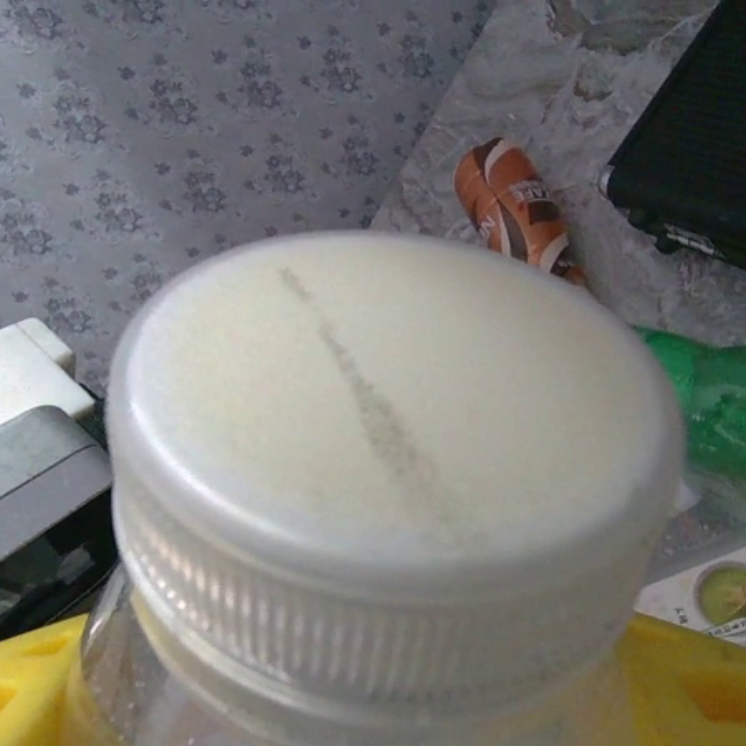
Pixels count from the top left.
For a 4 in opening, is the white cap at (397, 454) narrow enough? Answer yes or no. Answer: yes
Looking at this photo, is the white cap at (397, 454) or the black case at (740, 166) farther from where the picture was taken? Answer: the black case
